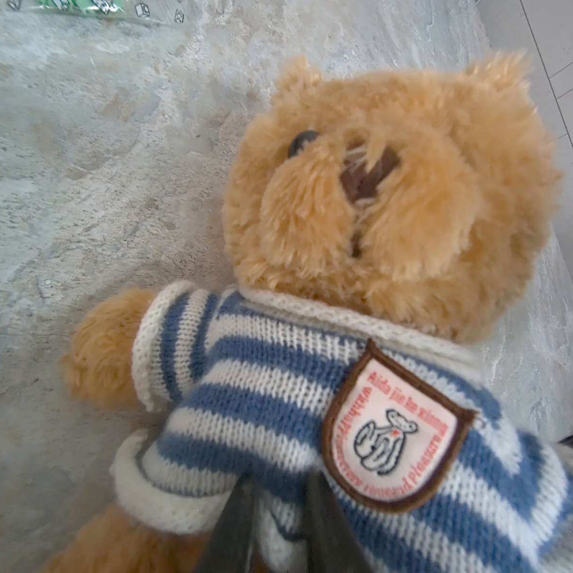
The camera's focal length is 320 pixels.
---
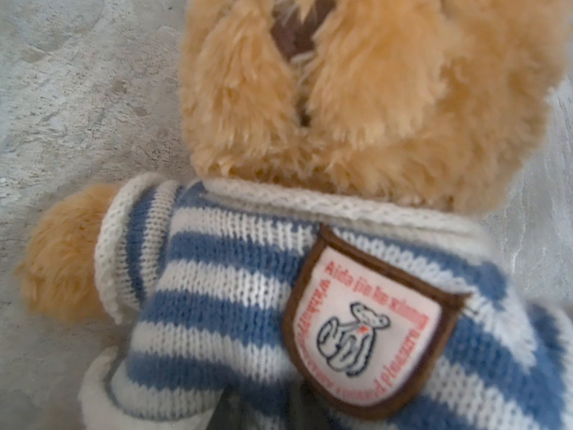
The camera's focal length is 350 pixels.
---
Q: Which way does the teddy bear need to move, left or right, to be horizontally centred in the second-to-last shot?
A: Left.
